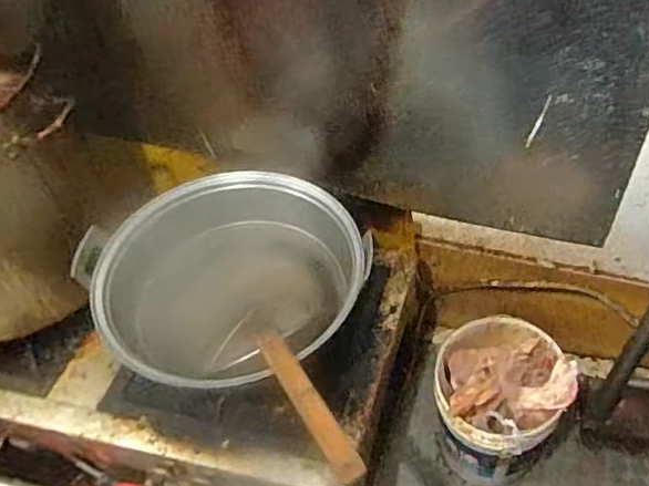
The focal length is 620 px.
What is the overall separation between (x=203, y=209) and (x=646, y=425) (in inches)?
46.14

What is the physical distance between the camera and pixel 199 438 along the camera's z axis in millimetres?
1297

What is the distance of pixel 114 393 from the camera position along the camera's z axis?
1378 mm

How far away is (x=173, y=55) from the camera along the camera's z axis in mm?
1366

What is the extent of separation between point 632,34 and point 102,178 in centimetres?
110.1

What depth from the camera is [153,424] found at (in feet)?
4.317

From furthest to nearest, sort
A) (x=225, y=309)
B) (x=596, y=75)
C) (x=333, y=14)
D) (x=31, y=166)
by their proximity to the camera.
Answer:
(x=225, y=309)
(x=31, y=166)
(x=333, y=14)
(x=596, y=75)

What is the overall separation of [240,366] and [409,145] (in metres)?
0.594

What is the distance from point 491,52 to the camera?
1112mm

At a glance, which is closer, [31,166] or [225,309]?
[31,166]

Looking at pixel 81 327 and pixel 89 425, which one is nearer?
pixel 89 425

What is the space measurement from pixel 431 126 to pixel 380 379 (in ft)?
1.831

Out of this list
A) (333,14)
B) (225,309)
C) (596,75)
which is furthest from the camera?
(225,309)

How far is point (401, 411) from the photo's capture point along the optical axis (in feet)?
5.325

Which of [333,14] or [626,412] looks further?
[626,412]

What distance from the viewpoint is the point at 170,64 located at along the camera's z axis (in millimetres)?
1390

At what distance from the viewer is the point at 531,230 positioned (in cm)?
136.8

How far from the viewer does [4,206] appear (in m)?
1.227

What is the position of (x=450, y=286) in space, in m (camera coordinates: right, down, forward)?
(0.342, 0.114, 1.608)

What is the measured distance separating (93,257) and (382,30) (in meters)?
0.685

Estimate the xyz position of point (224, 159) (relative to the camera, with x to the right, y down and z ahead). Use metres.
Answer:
(-0.215, -0.194, 1.526)

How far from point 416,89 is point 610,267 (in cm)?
62.5

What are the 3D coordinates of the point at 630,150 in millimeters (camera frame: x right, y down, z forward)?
(589, -179, 1096)
